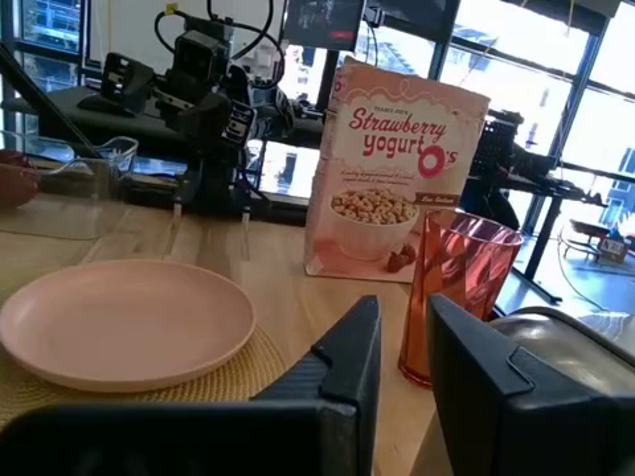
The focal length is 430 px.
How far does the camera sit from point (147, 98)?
Looks like 0.55 m.
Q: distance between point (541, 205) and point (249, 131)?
The distance is about 3.72 m.
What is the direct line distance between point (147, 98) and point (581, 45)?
Roughly 4.37 m.
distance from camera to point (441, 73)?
About 3.62 m from the camera.
